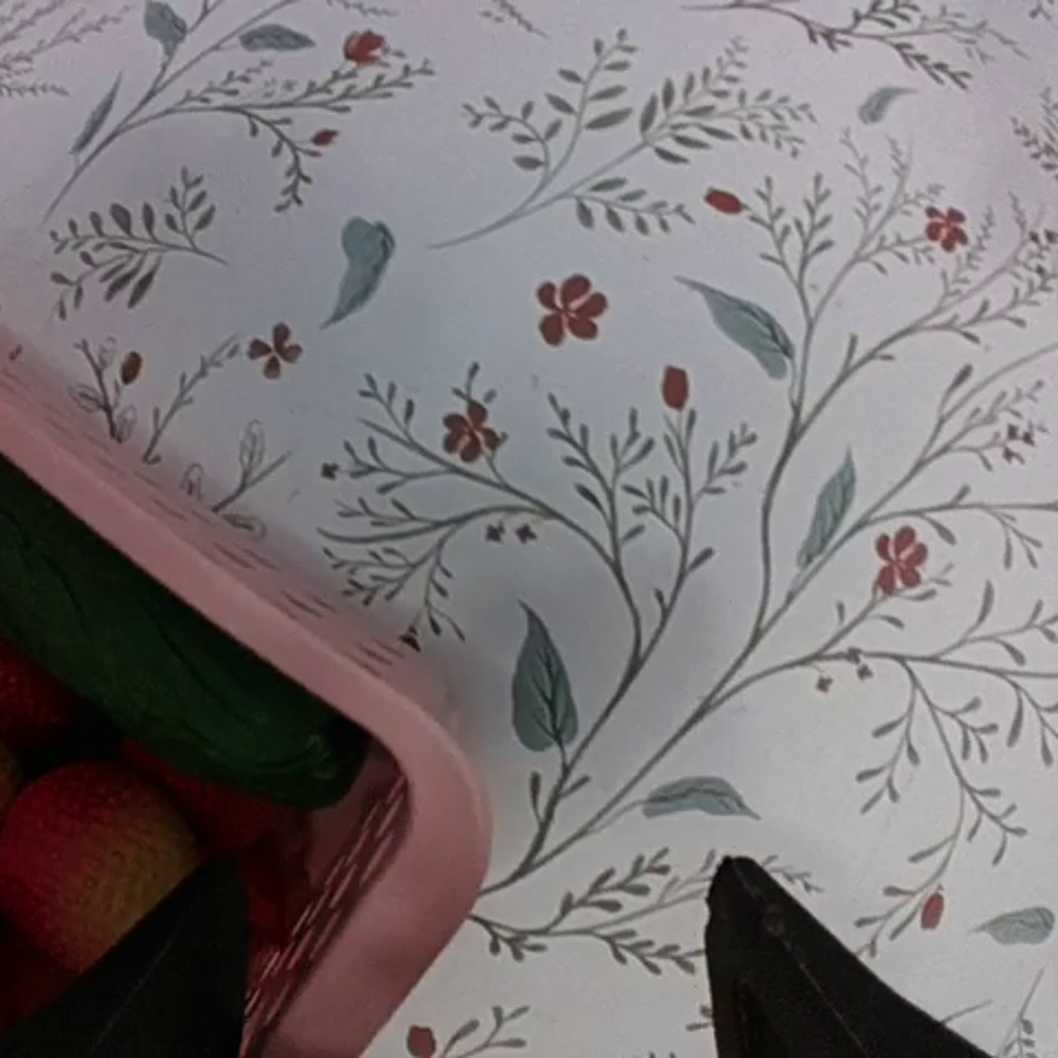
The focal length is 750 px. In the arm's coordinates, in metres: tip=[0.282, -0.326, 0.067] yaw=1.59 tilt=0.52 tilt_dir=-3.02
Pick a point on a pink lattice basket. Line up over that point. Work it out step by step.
Pink lattice basket: at (342, 964)
Going straight down, the gripper lands at: (496, 775)
Offset right in the picture ≈ -0.016 m
Offset up in the picture ≈ -0.004 m
Picture right, in the arm's axes = (cos(yaw), sin(yaw)) = (cos(1.59), sin(1.59)) = (-0.019, 1.000)
Picture up, in the arm's axes = (-sin(yaw), cos(yaw)) = (-1.000, -0.019)
Move = offset right × picture right + offset up × picture up = -0.016 × (-0.019, 1.000) + (-0.004) × (-1.000, -0.019) = (0.004, -0.016) m
Goal = tip + move = (0.282, -0.326) + (0.004, -0.016) = (0.286, -0.342) m
Distance to move = √(0.004² + (-0.016)²) = 0.016 m
Already lined up (within 0.02 m)? 0.016 < 0.02, so yes
